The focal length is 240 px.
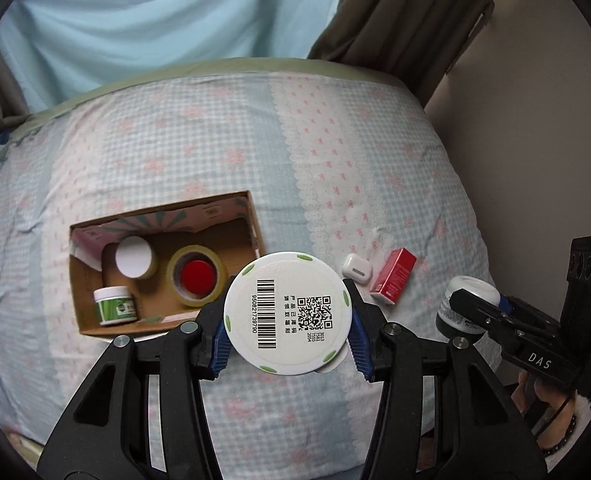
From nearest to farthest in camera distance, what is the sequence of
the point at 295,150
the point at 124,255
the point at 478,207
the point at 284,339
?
the point at 284,339, the point at 124,255, the point at 295,150, the point at 478,207

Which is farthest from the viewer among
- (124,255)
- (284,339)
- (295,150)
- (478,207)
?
(478,207)

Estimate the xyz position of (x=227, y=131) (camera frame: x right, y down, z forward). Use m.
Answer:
(-0.151, -0.239, 0.471)

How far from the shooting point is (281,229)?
44.8 cm

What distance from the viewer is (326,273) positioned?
98mm

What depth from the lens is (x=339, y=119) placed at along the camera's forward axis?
54.1 cm

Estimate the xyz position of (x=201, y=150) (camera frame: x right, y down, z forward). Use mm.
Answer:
(-200, -188, 449)

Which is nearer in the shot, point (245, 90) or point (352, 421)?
point (352, 421)

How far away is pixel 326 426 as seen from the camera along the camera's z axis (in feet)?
1.190

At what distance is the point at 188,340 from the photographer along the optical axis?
73 millimetres

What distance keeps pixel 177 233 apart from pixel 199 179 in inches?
4.61

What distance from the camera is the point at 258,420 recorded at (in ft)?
1.115

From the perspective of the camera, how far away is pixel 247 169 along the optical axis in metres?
0.460

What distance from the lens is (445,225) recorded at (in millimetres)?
525

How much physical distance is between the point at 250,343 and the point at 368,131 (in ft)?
1.977

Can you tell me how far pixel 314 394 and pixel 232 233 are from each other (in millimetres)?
339

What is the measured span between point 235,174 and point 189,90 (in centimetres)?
29.0

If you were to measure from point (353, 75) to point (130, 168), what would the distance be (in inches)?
26.92

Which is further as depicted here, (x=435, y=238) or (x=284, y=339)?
(x=435, y=238)

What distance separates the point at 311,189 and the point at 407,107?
47.7cm

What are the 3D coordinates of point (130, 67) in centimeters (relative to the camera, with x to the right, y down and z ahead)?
(-63.4, -64.6, 55.7)

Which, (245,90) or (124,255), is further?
(245,90)

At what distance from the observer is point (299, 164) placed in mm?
486
